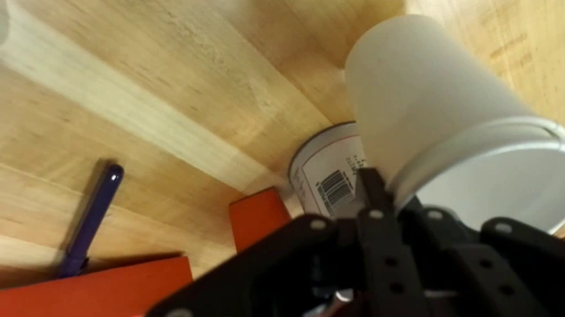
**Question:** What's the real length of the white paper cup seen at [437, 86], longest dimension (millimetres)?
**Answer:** Approximately 128 mm.

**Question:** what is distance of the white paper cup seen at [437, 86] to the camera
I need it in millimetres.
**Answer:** Approximately 161 mm.

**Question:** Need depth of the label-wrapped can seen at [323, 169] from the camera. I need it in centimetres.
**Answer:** Approximately 24.6 cm.

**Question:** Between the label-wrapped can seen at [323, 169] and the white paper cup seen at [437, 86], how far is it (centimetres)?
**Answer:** Approximately 10.1 cm.

